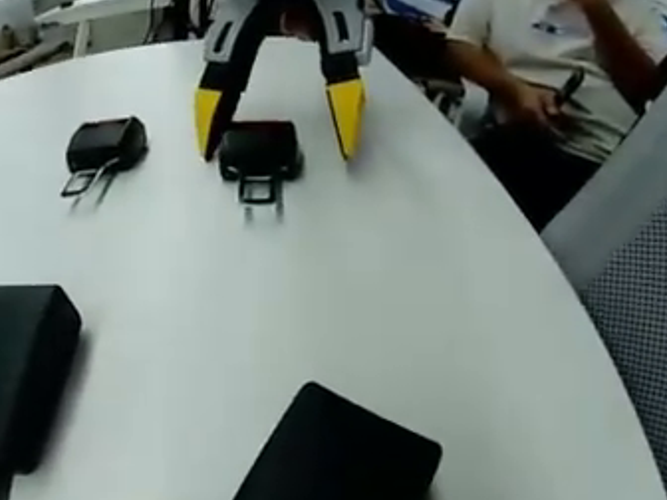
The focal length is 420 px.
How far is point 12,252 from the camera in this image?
0.644 feet

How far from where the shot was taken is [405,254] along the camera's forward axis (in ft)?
0.74

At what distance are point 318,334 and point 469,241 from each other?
120mm

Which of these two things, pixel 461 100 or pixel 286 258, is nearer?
pixel 286 258

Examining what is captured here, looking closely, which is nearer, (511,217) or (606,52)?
(511,217)

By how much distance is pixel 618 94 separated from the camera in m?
0.70

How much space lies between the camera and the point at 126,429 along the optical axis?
131mm

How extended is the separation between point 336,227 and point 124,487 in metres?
0.17

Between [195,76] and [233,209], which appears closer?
[233,209]

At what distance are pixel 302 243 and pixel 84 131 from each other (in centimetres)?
18.7

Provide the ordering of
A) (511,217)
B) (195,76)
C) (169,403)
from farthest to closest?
(195,76) > (511,217) > (169,403)

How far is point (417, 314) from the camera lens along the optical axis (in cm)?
19.4

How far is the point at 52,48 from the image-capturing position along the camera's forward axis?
1934 millimetres

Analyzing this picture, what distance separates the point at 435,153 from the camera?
1.090 ft

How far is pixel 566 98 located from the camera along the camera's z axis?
73.7cm

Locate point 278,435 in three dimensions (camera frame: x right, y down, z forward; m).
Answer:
(-0.015, 0.052, 0.111)

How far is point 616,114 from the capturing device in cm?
71.4

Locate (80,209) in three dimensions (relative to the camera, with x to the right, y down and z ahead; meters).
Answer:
(-0.155, -0.033, 0.230)

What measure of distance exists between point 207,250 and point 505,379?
0.515ft

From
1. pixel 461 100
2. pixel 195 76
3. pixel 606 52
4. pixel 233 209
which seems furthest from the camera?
pixel 461 100

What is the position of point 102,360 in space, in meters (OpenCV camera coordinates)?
(-0.096, 0.042, 0.152)

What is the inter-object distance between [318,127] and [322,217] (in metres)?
0.13

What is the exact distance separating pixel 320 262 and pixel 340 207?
52 mm
